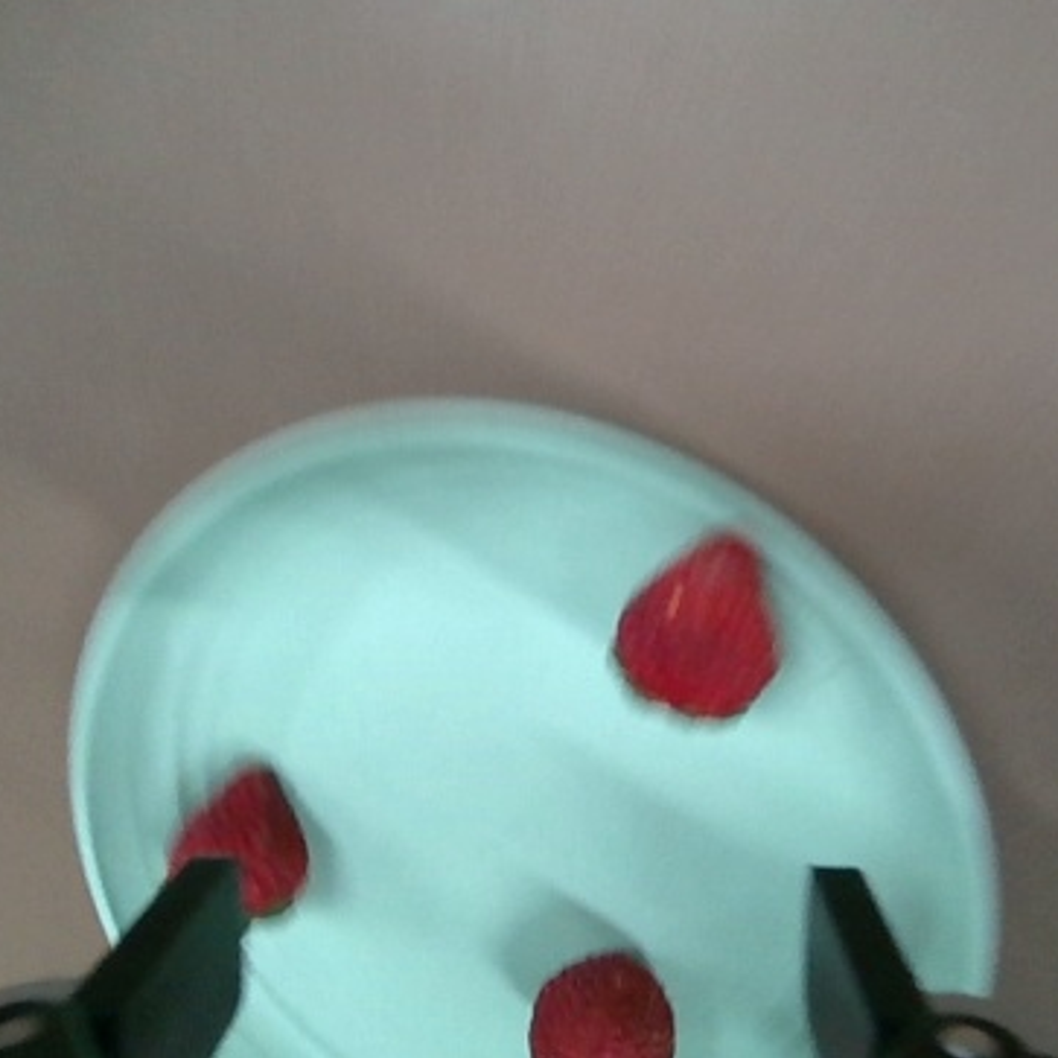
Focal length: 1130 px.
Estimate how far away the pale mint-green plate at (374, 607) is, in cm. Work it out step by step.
Real size ~ 19.6 cm
Opposite edges: (74, 802), (980, 802)
Size in the image = 980 - 74 = 906 px
Depth = focal length * real size / size in the image = 1130 * 19.6 / 906 = 24.4 cm
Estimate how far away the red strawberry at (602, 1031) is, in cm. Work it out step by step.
Real size ~ 3.1 cm
Opposite edges: (531, 1031), (671, 1031)
Size in the image = 671 - 531 = 140 px
Depth = focal length * real size / size in the image = 1130 * 3.1 / 140 = 25.0 cm
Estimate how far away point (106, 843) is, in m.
0.26
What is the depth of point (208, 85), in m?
0.23
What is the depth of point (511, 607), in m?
0.24
